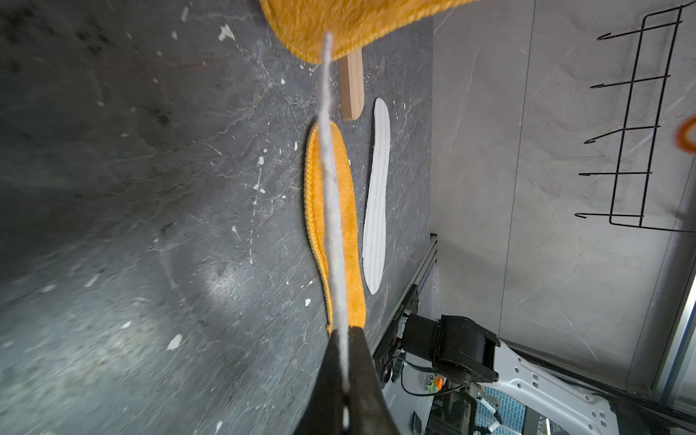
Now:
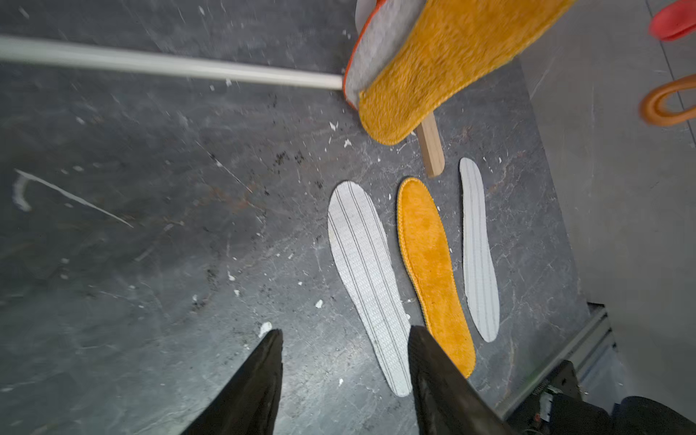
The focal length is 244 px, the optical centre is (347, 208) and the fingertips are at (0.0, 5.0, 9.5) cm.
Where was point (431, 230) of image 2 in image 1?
[342, 193]
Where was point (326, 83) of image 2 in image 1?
out of view
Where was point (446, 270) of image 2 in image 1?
[352, 239]
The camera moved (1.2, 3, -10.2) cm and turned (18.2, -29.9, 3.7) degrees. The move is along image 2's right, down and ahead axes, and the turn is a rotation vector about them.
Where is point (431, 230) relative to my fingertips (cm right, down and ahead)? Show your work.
In image 1: (342, 193)
Lens distortion: small
Corrected for the turn = (342, 193) rotated by (-18.2, 29.9, -3.7) degrees = (486, 273)
Shift in x = 486 − 431 = 55 px
Pixels from centre = 486 − 347 = 139 px
Depth = (focal length × move right − pixels from centre × move ahead) / shift = (244 × 1.2 − 139 × (-10.2)) / 55 = (292.8 − (-1417.8)) / 55 = 1710.6 / 55 = 31.1 cm
Right of the camera ≈ 10.8 cm
Down from the camera ≈ 2.6 cm
Offset = (right, down, depth) − fingertips = (10.8, 2.6, 31.1) − (0.0, 5.0, 9.5) = (10.8, -2.4, 21.6) cm
Between the fingers? no
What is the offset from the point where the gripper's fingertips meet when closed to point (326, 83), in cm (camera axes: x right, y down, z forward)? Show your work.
In image 1: out of view, so can't triangulate
Estimated depth ≈ 26.3 cm
Right of the camera ≈ -2.3 cm
Down from the camera ≈ -12.6 cm
Offset = (right, down, depth) − fingertips = (-2.3, -12.6, 26.3) − (0.0, 5.0, 9.5) = (-2.3, -17.6, 16.8) cm
Between the fingers? no
